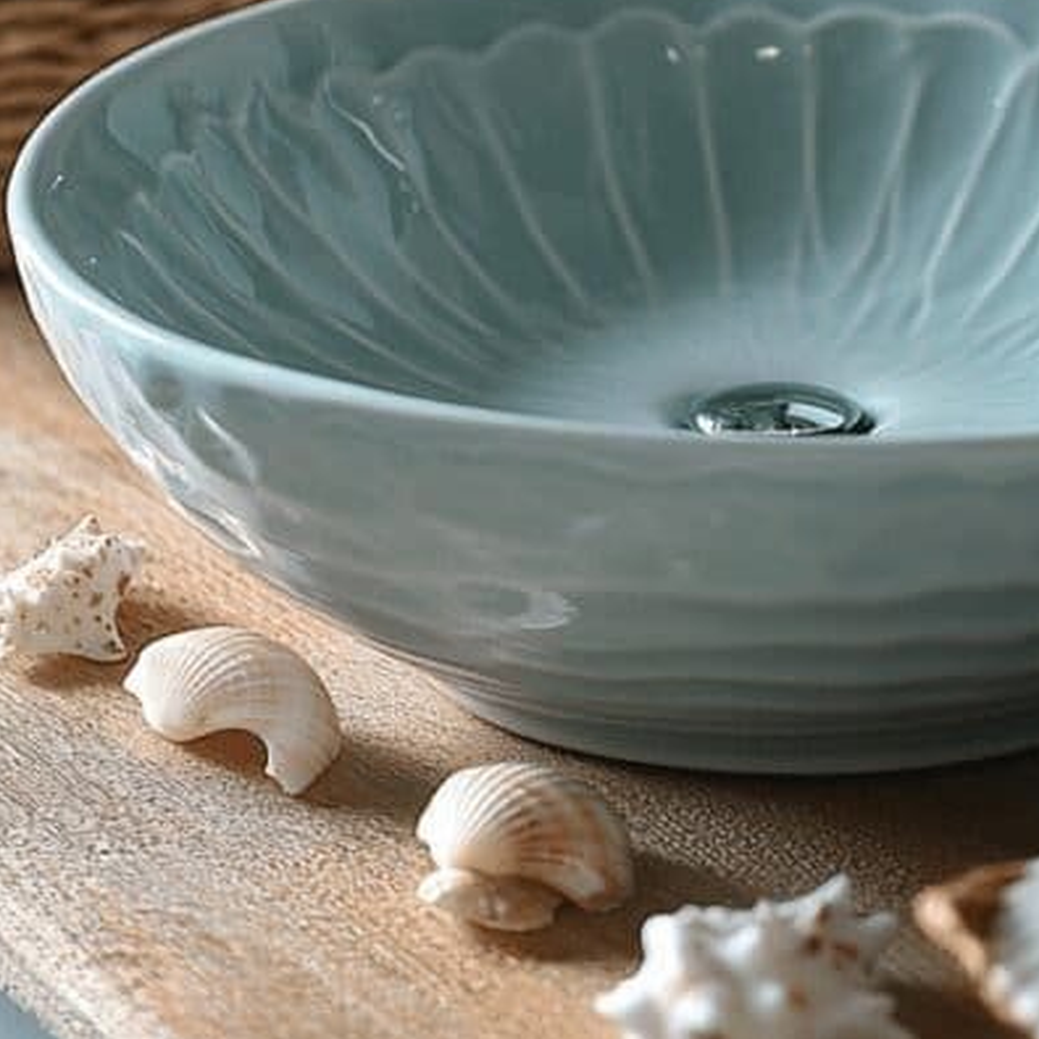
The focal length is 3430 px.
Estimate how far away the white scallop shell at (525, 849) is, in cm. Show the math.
Edge pixels: (416, 839), (629, 839)
Real span: about 5.1 cm
Apparent span = 629 - 416 = 213 px
Depth = focal length * real span / apparent span = 3430 * 5.1 / 213 = 82.1 cm
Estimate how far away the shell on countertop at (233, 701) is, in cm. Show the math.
Edge pixels: (135, 658), (341, 750)
Real span: about 5.9 cm
Apparent span = sqrt((341 - 135)^2 + (750 - 658)^2) = 226 px
Depth = focal length * real span / apparent span = 3430 * 5.9 / 226 = 89.5 cm
